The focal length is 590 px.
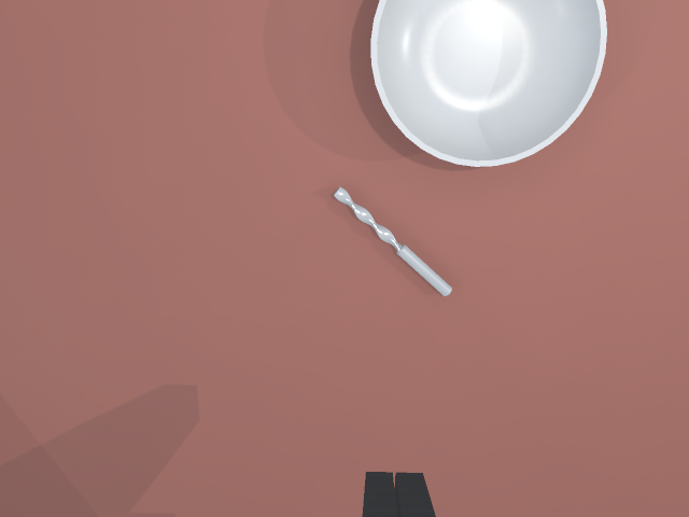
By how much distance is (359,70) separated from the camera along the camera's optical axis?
303 millimetres

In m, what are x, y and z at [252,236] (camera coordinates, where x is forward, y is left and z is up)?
(0.329, 0.051, 0.012)

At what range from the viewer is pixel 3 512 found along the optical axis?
0.381m

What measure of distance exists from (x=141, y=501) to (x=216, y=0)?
30.6 cm

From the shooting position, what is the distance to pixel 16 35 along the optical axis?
0.972 feet

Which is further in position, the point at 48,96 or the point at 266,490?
the point at 266,490

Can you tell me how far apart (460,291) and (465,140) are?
0.089 meters

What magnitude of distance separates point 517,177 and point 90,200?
234 millimetres

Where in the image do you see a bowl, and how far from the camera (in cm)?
[487,72], 30.1 cm

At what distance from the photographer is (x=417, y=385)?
14.10 inches

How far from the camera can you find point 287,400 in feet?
1.181

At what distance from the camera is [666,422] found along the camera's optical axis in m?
0.369

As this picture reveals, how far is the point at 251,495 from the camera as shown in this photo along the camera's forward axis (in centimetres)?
38.0

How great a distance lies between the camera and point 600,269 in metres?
0.338

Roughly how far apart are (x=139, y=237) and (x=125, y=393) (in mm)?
100

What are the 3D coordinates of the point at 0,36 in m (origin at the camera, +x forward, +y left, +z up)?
(0.296, 0.172, 0.111)
